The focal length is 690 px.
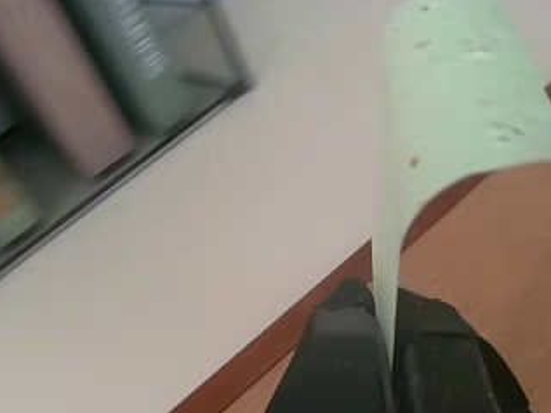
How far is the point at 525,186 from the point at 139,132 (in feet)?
0.965

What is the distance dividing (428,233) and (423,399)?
24.4cm

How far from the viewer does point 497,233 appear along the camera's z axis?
287mm

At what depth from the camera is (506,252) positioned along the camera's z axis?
0.276m

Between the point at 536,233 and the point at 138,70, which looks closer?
the point at 536,233

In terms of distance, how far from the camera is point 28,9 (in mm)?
429

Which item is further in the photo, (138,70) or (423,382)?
(138,70)

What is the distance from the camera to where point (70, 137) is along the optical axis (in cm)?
47.0

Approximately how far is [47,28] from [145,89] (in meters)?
0.079

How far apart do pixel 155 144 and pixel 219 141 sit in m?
0.052

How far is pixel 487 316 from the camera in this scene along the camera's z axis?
0.253m

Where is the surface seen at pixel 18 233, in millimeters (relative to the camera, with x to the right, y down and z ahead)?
(-165, 18, 449)

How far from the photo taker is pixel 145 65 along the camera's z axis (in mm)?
485

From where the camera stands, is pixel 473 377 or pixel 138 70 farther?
pixel 138 70

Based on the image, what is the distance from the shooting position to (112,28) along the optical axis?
46.6cm

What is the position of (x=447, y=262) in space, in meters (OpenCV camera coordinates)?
(0.073, 0.024, 0.284)

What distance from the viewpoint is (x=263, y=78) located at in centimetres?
50.2
